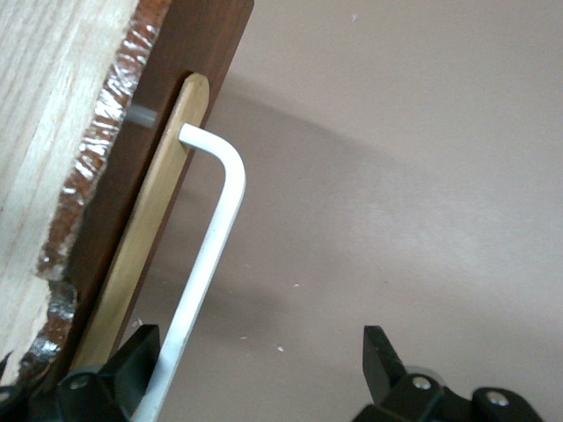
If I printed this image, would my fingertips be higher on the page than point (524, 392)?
Yes.
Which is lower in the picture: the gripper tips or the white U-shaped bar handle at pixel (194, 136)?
In the picture, the gripper tips appear lower than the white U-shaped bar handle at pixel (194, 136).
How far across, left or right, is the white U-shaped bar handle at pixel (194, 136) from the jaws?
Probably 2.4 centimetres to the left.
